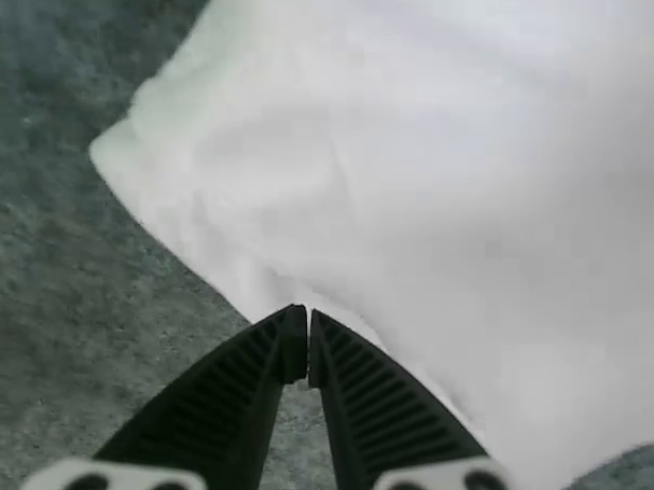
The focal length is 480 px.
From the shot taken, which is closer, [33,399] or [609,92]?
[609,92]

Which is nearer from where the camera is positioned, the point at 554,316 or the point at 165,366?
the point at 554,316

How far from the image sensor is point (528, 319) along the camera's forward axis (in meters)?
0.15

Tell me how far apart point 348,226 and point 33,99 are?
0.285 feet

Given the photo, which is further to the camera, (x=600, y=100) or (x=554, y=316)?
(x=554, y=316)

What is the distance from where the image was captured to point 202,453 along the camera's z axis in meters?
0.08

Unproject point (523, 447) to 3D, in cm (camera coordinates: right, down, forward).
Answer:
(7.3, 7.5, 18.0)

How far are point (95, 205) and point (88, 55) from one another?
0.138 ft

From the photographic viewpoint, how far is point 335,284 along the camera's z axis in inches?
5.84

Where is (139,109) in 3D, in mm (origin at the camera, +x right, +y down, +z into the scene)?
(-47, -34, 123)

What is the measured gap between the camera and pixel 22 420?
0.637 feet

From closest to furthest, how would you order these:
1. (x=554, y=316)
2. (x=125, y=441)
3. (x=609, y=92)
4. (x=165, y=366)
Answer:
(x=125, y=441), (x=609, y=92), (x=554, y=316), (x=165, y=366)

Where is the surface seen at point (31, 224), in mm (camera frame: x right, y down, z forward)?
(-86, -6, 145)

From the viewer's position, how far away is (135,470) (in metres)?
0.07

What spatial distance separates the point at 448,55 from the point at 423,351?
0.09 metres

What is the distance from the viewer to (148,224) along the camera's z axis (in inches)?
5.60

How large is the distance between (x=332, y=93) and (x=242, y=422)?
7.7cm

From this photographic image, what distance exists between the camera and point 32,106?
125mm

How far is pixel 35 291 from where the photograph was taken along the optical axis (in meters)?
0.16

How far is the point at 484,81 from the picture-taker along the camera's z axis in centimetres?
11.3

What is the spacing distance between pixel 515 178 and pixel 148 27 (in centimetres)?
9.6

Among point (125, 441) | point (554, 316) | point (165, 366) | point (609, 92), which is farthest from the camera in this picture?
point (165, 366)

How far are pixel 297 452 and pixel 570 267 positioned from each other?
12.6cm
